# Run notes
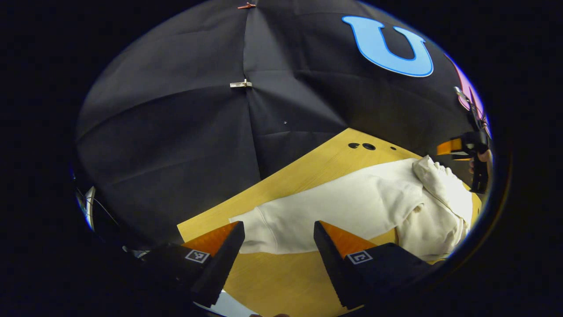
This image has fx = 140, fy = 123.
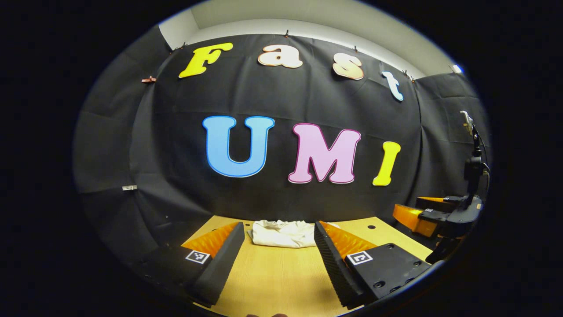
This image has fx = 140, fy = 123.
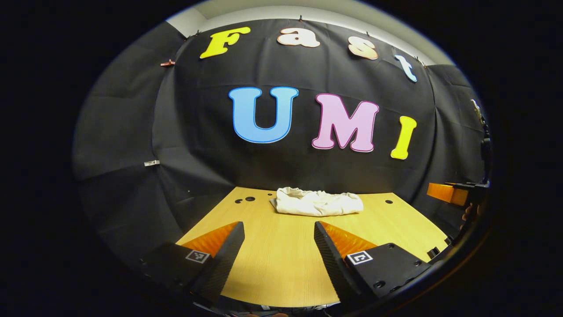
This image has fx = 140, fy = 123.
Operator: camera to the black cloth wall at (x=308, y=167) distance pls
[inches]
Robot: Roughly 28.7 inches.
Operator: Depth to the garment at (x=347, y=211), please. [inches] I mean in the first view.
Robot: Roughly 9.4 inches.
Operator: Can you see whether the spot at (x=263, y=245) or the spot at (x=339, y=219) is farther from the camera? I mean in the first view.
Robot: The spot at (x=339, y=219).
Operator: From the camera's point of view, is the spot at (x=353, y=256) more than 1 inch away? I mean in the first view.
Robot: Yes.
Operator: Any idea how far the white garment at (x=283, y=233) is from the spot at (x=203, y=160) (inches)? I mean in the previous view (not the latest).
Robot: Roughly 22.3 inches.
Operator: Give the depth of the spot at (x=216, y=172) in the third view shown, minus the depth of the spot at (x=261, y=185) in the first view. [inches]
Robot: 18.5 inches.
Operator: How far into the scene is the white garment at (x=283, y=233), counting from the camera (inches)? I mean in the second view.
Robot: Roughly 24.0 inches.
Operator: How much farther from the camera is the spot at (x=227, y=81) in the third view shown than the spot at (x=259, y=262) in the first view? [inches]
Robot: 16.5 inches.
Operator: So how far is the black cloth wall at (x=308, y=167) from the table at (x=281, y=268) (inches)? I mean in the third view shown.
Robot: Roughly 21.7 inches.
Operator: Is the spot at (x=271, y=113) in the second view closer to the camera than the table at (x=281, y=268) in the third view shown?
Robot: No.
